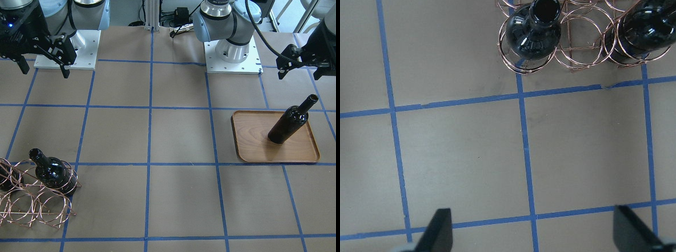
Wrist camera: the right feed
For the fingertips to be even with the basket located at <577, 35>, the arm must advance 35.8 centimeters.
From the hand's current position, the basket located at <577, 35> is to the right.
